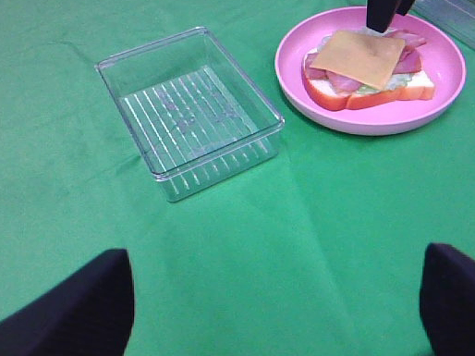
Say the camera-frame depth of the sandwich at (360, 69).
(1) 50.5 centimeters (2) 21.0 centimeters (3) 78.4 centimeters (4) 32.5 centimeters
1
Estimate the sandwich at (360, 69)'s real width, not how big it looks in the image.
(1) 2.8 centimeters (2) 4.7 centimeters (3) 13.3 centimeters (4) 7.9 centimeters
3
